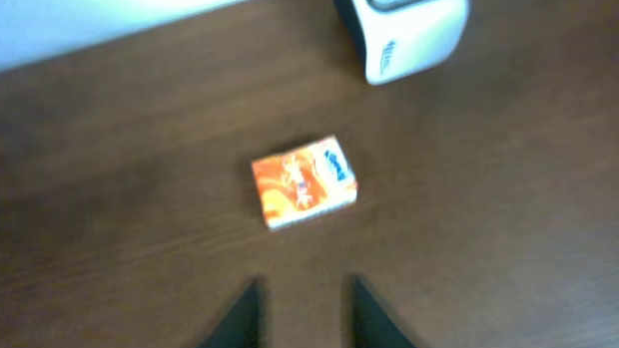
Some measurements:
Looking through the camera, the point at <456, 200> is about 26.2 centimetres away.
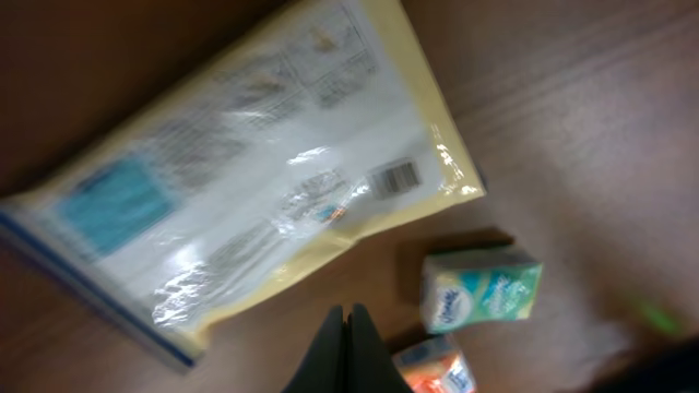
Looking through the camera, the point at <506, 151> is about 22.2 centimetres away.
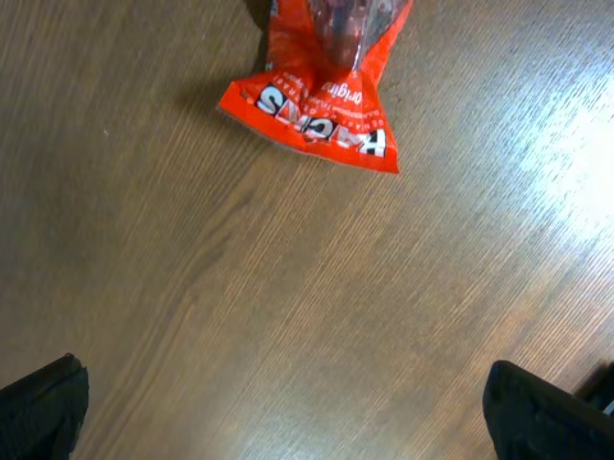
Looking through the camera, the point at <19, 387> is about 7.2 centimetres away.
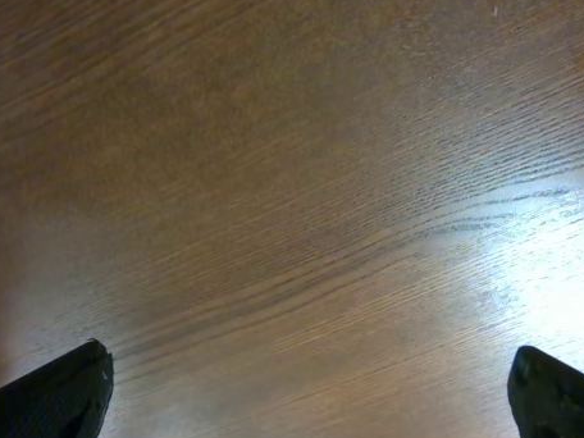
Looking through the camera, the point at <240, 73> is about 22.2 centimetres away.
